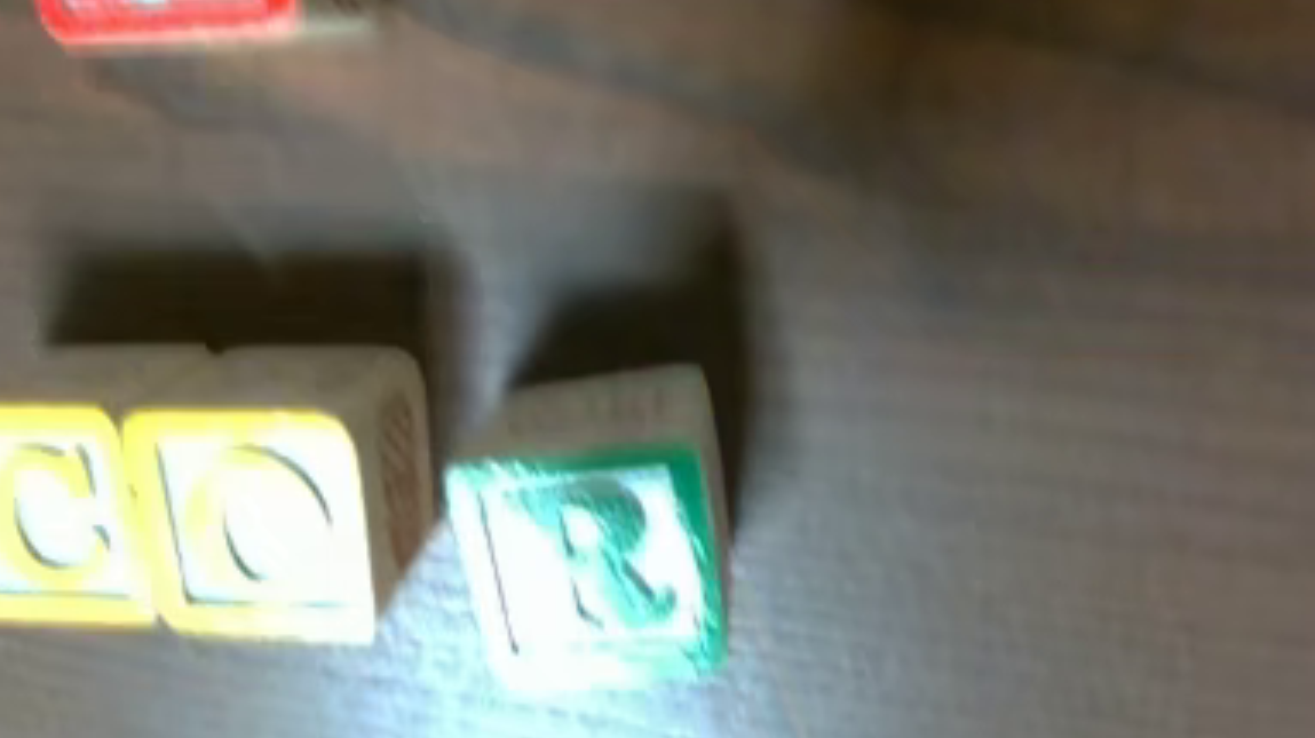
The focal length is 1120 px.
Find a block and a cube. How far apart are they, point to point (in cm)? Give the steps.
Block: pixel (585, 489), depth: about 12.4 cm
Cube: pixel (279, 465), depth: about 13.4 cm
Gap across the image: about 3.6 cm
Depth gap = 13.4 - 12.4 = 1.0 cm
Straight-line distance = sqrt(gap across the image^2 + depth gap^2) = sqrt(3.6^2 + 1.0^2) = 3.7 cm
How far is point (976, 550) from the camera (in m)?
0.153
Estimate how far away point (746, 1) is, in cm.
13.1
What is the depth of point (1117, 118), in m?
0.129
